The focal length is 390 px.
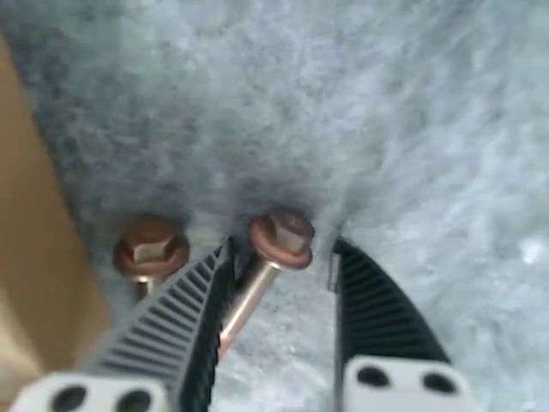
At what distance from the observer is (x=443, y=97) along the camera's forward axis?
11.0 centimetres

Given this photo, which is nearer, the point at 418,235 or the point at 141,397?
the point at 141,397

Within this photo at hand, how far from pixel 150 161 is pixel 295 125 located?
0.044 meters

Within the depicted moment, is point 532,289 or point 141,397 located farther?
point 532,289

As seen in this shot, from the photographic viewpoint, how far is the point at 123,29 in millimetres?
98

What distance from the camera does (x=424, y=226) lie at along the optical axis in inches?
5.11

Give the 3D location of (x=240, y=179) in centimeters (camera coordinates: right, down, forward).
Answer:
(-0.8, -0.8, 11.9)

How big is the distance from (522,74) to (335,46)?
54 millimetres

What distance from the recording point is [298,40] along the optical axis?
10.0cm

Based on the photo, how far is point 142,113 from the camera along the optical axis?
0.108 metres

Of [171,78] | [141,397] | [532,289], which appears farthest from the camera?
[532,289]

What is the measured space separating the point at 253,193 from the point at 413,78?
0.056 m

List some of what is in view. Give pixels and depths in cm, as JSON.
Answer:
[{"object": "brown cardboard wall", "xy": [34, 257], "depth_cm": 9.5}, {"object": "copper-coloured bolt", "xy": [279, 236], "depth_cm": 10.9}]

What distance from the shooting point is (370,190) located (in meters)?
0.122

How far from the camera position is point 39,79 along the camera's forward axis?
0.333 ft

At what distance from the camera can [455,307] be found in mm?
148

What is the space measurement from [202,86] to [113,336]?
66 mm

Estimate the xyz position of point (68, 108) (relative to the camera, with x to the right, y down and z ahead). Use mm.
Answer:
(-54, -26, 106)
